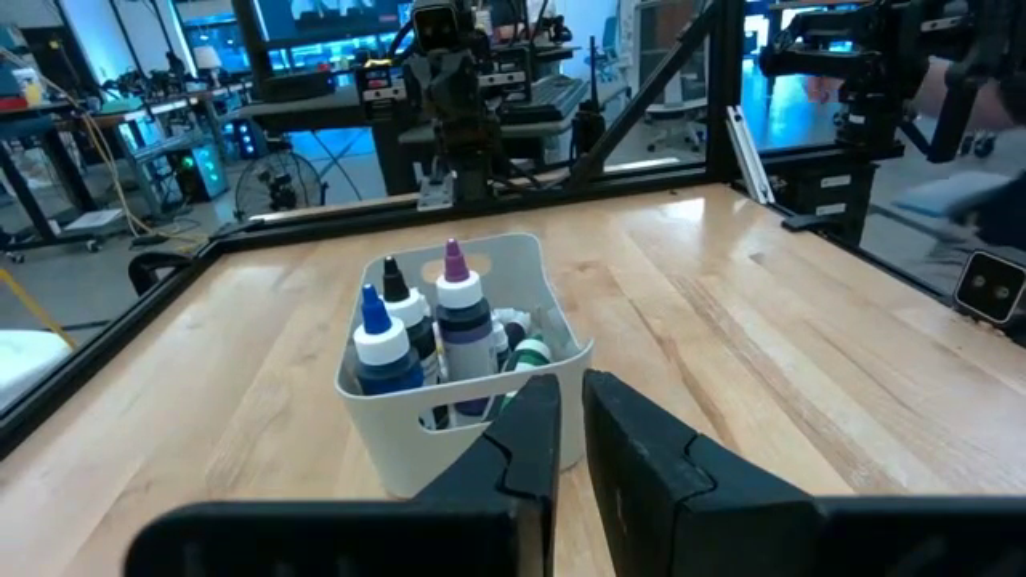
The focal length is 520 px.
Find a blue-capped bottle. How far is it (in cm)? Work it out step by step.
Location: (390, 371)
Opposite edges: (355, 345), (407, 332)
Apparent size = sqrt((407 - 355)**2 + (345 - 332)**2) = 54 px
True size ~ 2.7 cm
Distance from the camera = focal length * true size / apparent size = 520 * 2.7 / 54 = 26.0 cm
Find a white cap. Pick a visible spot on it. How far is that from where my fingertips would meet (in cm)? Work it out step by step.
Where the fingertips would meet: at (565, 385), depth ~ 11.0 cm
White cap: at (460, 294), depth ~ 31.7 cm
Ahead = object depth - fingertip depth = 31.7 - 11.0 = 20.7 cm
Right of the fingertips ~ -4.4 cm
Down from the fingertips ~ -1.9 cm
Distance = sqrt(ahead**2 + right**2 + down**2) = sqrt(20.7**2 + (-4.4)**2 + (-1.9)**2) = 21.2 cm
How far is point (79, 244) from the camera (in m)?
3.711
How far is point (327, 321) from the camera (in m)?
0.507
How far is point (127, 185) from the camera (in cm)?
387.8
